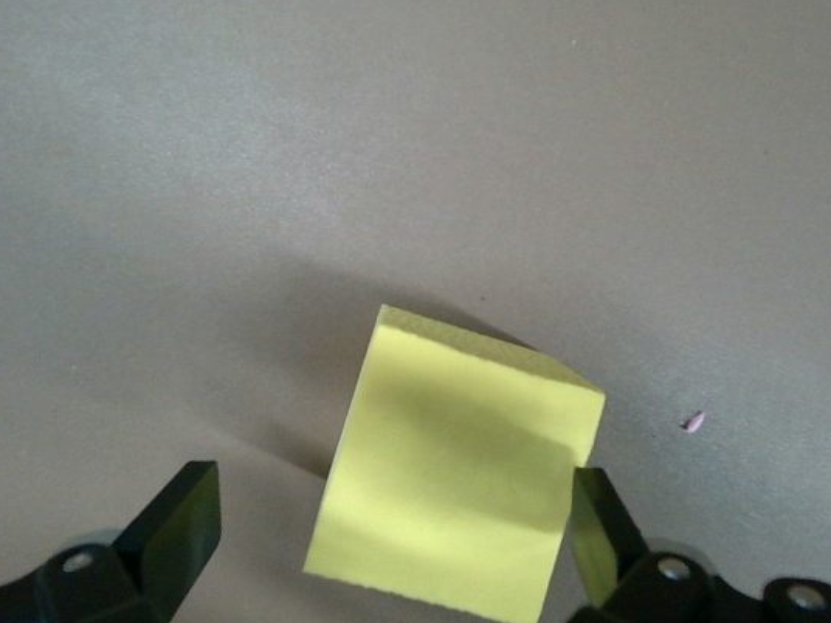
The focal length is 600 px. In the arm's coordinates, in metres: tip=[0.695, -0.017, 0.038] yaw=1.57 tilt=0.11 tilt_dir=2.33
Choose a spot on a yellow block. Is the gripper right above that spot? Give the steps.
Yellow block: pixel (458, 488)
Going straight down, the gripper lands at: (396, 497)
Gap right in the picture ~ 0.015 m
Gap up in the picture ~ 0.008 m
Picture right, in the arm's axes = (cos(yaw), sin(yaw)) = (cos(1.57), sin(1.57)) = (0.001, 1.000)
Picture up, in the arm's axes = (-sin(yaw), cos(yaw)) = (-1.000, 0.001)
Move = gap right * picture right + gap up * picture up = 0.015 * (0.001, 1.000) + 0.008 * (-1.000, 0.001) = (-0.008, 0.015) m
New position = tip + move = (0.695, -0.017) + (-0.008, 0.015) = (0.687, -0.002) m
Length of the move = sqrt((-0.008)**2 + 0.015**2) = 0.017 m
Lined up (within 0.02 m)? 0.017 < 0.02, so yes
